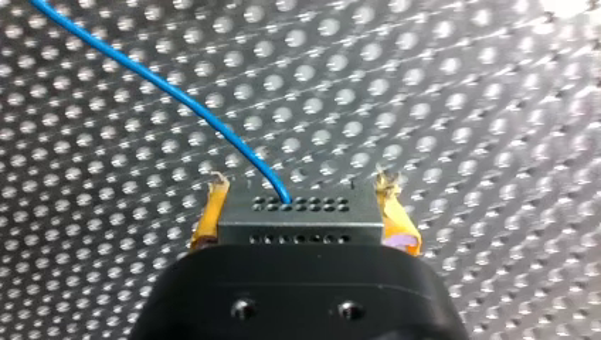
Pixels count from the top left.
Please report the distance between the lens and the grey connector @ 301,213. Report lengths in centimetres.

In camera coordinates, the grey connector @ 301,213 has a depth of 11.3 centimetres.

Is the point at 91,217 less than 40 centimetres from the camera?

Yes.

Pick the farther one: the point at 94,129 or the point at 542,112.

Of the point at 94,129 and the point at 542,112, the one with the larger depth is the point at 94,129.

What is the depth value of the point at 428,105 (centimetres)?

The z-distance from the camera to the point at 428,105 is 24.4 centimetres.

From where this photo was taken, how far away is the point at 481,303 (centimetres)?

The range from the camera to the point at 481,303 is 27.5 centimetres.

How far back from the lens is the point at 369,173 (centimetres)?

From the viewpoint of this photo, the point at 369,173 is 26.4 centimetres away.

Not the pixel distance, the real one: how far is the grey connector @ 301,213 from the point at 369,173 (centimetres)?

The grey connector @ 301,213 and the point at 369,173 are 15.7 centimetres apart.

